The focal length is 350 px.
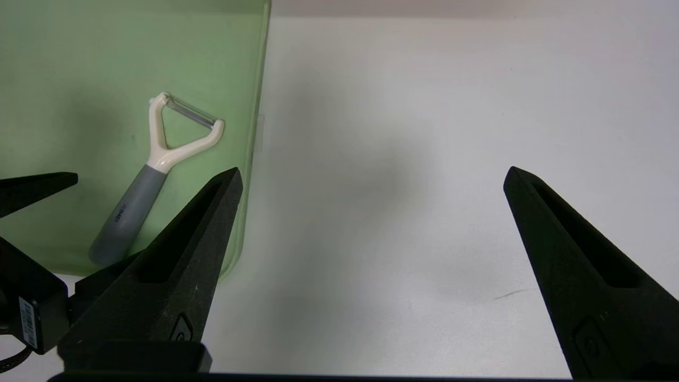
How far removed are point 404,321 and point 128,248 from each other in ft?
0.716

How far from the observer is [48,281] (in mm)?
179

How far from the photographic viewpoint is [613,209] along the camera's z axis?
241 millimetres

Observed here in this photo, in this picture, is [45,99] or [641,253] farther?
[45,99]

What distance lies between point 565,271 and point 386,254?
0.175 meters

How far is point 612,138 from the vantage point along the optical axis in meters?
0.247

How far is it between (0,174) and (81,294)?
0.194 m

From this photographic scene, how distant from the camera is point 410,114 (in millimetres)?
265

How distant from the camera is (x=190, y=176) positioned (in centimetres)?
27.7

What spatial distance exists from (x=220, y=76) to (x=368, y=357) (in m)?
0.249

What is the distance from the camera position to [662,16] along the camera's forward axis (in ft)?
0.831

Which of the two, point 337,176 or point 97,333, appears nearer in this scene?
point 97,333

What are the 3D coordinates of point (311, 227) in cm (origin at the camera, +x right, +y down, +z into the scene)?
(-2.4, 2.6, 26.3)

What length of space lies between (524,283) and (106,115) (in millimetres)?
358

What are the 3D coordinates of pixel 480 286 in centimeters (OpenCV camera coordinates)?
(9.9, 6.7, 24.4)

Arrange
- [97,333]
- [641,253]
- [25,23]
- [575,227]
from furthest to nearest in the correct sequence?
[25,23] → [641,253] → [575,227] → [97,333]

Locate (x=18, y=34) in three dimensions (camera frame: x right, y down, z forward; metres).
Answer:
(-0.293, -0.143, 0.310)

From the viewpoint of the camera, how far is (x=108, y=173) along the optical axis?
0.285 m

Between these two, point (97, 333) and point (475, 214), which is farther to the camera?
point (475, 214)

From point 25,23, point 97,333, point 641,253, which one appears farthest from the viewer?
point 25,23

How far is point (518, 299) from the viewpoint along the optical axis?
24.1 centimetres

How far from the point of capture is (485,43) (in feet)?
0.870

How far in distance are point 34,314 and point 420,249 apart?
9.00 inches
